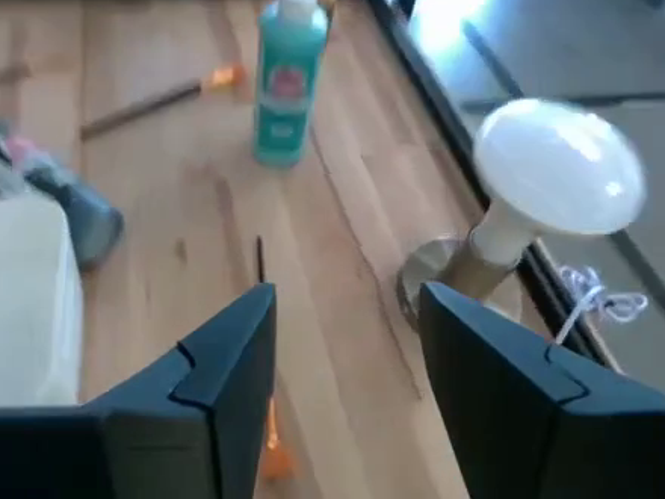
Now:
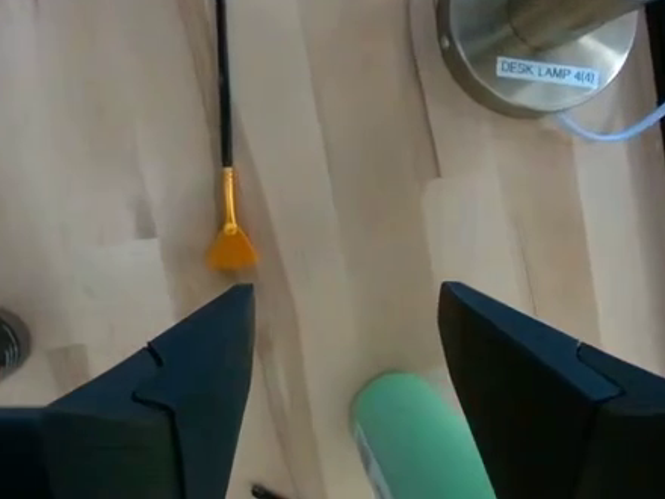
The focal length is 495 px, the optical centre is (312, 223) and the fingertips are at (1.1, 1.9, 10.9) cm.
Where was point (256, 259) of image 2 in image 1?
[292, 465]
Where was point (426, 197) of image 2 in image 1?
[413, 414]
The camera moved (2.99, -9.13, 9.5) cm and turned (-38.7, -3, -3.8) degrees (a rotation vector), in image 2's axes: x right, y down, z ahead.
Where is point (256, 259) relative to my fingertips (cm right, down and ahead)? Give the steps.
Match in image 1: (292, 465)
Lens distortion: small
Corrected for the turn = (292, 465) rotated by (38.7, 3, 3.8) degrees = (316, 111)
Shift in y = 111 - 259 = -148 px
Pixels from centre = 111 - 223 = -112 px
Depth = (focal length * move down - pixels from centre * move ahead) / shift = (495 * (-9.13) - (-112) * 9.5) / (-148) = (-4519.35 - (-1064)) / (-148) = -3455.35 / (-148) = 23.3 cm
Right of the camera = (x - centre x) * depth / focal length = (256 - 312) * 23.3 / 495 = -2.6 cm
Down from the camera = (y - centre y) * depth / focal length = (259 - 223) * 23.3 / 495 = 1.7 cm
Offset = (right, down, depth) - fingertips = (-2.6, 1.7, 23.3) - (1.1, 1.9, 10.9) = (-3.7, -0.2, 12.4) cm
Between the fingers? no
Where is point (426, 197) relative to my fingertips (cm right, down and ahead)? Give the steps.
Match in image 1: (413, 414)
Lens distortion: small
Corrected for the turn = (413, 414) rotated by (38.7, 3, 3.8) degrees = (437, 74)
Shift in y = 74 - 197 = -123 px
Pixels from centre = 74 - 223 = -149 px
Depth = (focal length * move down - pixels from centre * move ahead) / shift = (495 * (-9.13) - (-149) * 9.5) / (-123) = (-4519.35 - (-1415.5)) / (-123) = -3103.85 / (-123) = 25.2 cm
Right of the camera = (x - centre x) * depth / focal length = (426 - 312) * 25.2 / 495 = 5.8 cm
Down from the camera = (y - centre y) * depth / focal length = (197 - 223) * 25.2 / 495 = -1.3 cm
Offset = (right, down, depth) - fingertips = (5.8, -1.3, 25.2) - (1.1, 1.9, 10.9) = (4.7, -3.2, 14.3) cm
Between the fingers? no
